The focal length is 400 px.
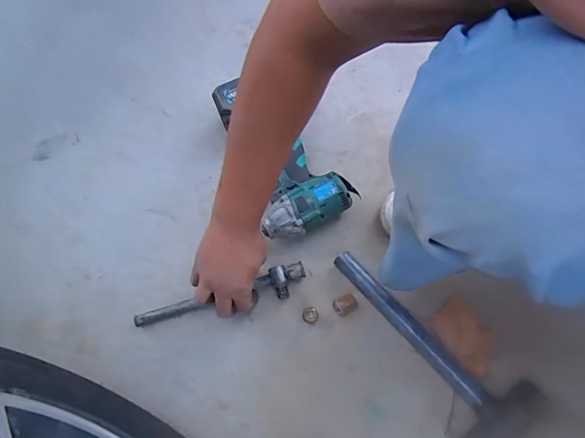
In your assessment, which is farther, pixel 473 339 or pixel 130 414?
pixel 473 339

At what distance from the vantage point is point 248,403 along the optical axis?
51.4 cm

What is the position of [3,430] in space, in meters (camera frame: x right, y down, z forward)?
(-0.222, 0.162, 0.308)

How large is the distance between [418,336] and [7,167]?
2.165 ft

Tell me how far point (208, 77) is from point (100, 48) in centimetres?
19.7

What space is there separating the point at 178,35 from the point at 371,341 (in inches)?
23.97

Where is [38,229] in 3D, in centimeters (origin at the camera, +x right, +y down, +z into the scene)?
(-38.1, 1.6, 60.4)

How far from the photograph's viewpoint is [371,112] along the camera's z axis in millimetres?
655

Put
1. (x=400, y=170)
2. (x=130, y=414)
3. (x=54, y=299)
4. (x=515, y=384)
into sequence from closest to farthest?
(x=400, y=170), (x=130, y=414), (x=515, y=384), (x=54, y=299)

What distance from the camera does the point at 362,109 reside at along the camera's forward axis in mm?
656

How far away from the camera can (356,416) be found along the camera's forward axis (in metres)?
0.51

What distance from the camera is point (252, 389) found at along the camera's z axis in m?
0.52

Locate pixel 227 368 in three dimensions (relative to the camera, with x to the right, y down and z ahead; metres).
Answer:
(-0.086, 0.198, 0.534)

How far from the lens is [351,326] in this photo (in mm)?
541

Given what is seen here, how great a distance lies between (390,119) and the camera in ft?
2.13

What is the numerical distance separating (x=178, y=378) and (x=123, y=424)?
0.399ft

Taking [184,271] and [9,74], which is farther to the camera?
[9,74]

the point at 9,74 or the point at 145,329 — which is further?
the point at 9,74

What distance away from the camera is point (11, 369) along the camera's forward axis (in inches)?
14.63

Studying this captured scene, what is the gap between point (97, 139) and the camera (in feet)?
2.12

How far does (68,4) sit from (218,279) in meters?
0.61

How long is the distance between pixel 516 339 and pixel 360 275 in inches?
8.39

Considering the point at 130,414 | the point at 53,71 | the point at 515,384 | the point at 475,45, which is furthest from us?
the point at 53,71
